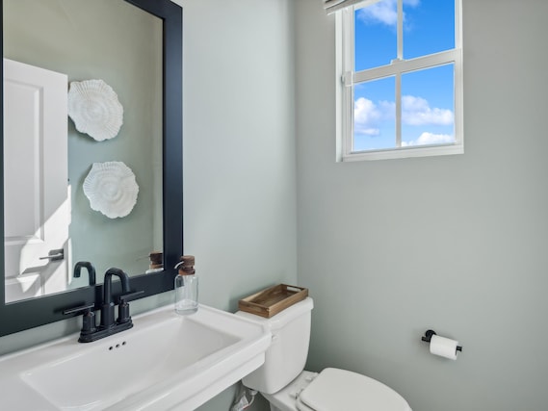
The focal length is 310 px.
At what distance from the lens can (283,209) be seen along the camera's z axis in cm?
174

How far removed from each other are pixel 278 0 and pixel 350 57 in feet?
1.65

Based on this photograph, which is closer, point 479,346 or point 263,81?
point 479,346

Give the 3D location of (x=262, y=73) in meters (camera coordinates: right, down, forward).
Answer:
(-0.06, -0.68, 1.59)

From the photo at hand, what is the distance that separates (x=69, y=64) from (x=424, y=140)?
1.45 metres

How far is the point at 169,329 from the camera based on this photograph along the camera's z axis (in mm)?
1027

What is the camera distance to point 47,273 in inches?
34.7

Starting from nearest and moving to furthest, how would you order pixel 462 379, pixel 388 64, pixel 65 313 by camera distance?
pixel 65 313 < pixel 462 379 < pixel 388 64

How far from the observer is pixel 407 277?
1.45 m

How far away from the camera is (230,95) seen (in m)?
1.40

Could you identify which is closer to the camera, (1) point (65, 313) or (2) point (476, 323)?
(1) point (65, 313)

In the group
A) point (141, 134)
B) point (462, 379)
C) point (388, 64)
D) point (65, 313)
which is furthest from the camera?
point (388, 64)

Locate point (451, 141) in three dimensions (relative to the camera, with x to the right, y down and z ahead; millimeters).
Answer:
(834, -303, 1399)

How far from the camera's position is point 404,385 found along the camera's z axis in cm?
147

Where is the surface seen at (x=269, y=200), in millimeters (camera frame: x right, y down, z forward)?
(-23, -26, 1641)

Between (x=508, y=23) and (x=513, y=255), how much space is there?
3.09 feet

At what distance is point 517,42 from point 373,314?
135 centimetres

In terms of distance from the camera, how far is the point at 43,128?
2.88 feet

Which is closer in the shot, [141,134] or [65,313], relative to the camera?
[65,313]

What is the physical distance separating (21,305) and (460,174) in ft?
5.24

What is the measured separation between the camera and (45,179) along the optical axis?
0.89 meters

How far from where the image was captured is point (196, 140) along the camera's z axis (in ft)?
4.13

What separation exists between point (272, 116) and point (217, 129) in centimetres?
42
